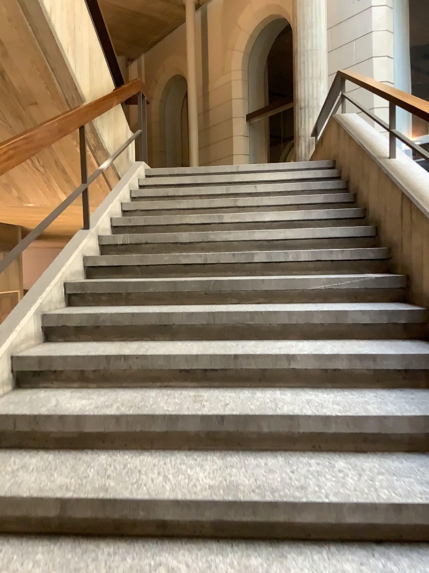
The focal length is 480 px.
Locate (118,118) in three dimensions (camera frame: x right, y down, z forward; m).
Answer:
(-0.95, -1.62, 4.77)

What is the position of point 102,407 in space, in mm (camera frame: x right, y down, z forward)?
(-426, 488, 1832)

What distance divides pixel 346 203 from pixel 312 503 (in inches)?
113

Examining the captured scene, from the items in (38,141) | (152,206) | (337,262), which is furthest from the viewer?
(152,206)

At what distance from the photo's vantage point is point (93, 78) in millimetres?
3801

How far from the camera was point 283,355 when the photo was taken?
2.09 m

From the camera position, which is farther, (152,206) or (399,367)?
(152,206)

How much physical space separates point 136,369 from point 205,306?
2.00ft

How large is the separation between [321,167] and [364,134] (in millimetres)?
613

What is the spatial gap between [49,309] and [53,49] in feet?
6.66

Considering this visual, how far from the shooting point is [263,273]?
2.88 m

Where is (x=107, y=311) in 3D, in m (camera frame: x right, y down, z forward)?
(-0.58, 0.17, 2.59)

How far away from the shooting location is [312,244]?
3.25m

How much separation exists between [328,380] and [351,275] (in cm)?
87

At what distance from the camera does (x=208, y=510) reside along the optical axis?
1441 mm

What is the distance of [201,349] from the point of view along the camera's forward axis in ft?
7.21

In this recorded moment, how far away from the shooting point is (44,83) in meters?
3.63

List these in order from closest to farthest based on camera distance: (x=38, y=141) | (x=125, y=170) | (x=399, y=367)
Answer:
(x=399, y=367) < (x=38, y=141) < (x=125, y=170)

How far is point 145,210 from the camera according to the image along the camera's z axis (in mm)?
3896

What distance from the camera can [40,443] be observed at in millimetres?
1826

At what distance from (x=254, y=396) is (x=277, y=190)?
2585mm

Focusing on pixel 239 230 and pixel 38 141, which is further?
pixel 239 230

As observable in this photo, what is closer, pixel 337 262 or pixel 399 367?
pixel 399 367
